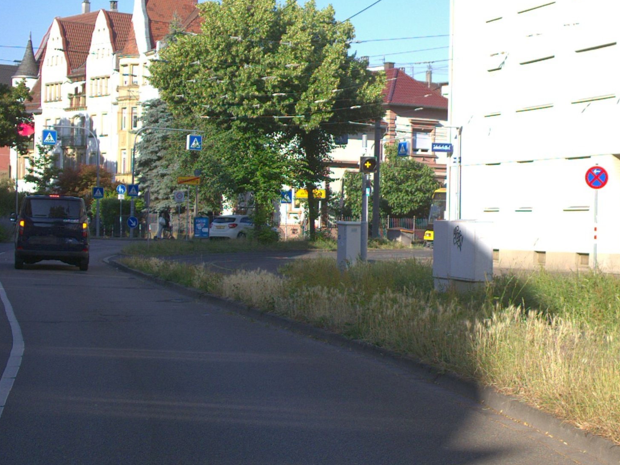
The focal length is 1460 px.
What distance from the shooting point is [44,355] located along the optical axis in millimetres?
15772

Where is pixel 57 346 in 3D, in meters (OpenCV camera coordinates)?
(-2.91, 1.31, 16.81)

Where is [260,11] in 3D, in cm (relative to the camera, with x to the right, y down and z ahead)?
(-220, -966, 6402)

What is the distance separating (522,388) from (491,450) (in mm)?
2257

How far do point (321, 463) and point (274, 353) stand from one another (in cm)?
691

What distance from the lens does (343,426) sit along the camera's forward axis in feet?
34.2

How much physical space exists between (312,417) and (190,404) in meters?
1.22

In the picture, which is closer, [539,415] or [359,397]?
[539,415]

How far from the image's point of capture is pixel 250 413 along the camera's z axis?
36.6 ft

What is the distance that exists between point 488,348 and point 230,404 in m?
2.35

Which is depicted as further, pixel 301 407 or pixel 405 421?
pixel 301 407

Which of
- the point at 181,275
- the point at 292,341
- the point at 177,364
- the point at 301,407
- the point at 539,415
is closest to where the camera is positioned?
the point at 539,415

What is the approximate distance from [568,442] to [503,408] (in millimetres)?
1587

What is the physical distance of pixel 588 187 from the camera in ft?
135

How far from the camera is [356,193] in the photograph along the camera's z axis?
7304 centimetres

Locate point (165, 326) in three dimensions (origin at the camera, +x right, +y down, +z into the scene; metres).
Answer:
(-1.98, 1.28, 19.99)

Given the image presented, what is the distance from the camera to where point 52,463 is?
9019 millimetres

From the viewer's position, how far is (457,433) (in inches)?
394

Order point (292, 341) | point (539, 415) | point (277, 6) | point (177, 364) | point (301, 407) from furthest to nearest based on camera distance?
point (277, 6), point (292, 341), point (177, 364), point (301, 407), point (539, 415)

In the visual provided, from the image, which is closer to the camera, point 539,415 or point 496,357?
point 539,415

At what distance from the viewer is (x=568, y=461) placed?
8.87 metres

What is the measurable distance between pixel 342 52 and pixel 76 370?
52.3m

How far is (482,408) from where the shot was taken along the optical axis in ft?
37.6
